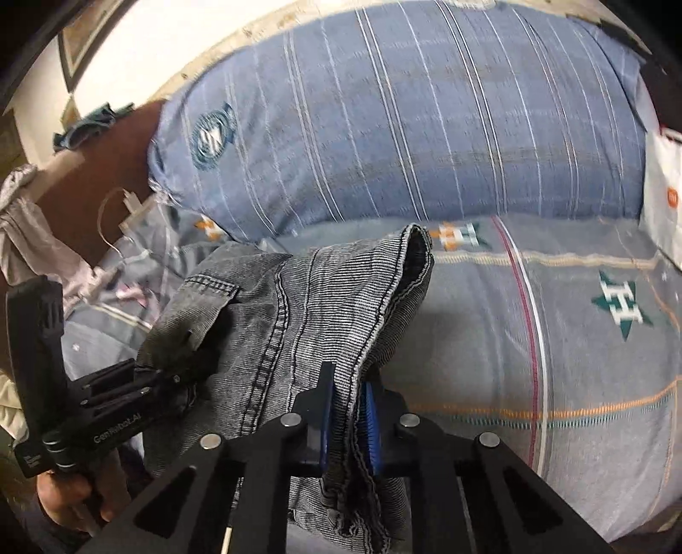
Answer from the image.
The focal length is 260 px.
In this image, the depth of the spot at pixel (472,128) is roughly 325 millimeters.
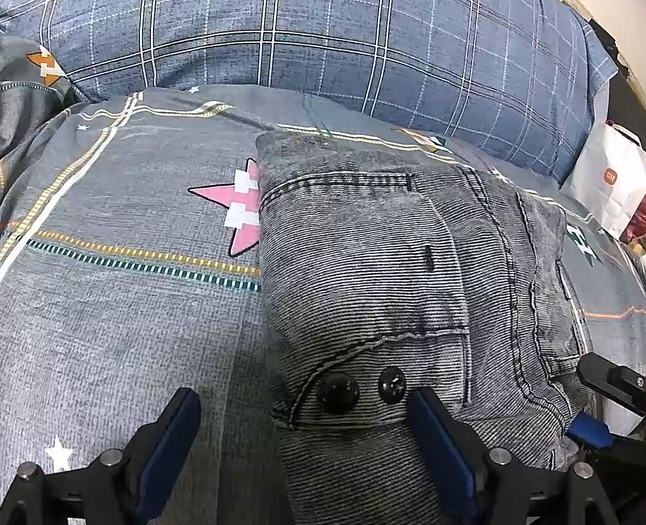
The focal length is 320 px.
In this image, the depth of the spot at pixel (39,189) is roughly 160 millimeters.
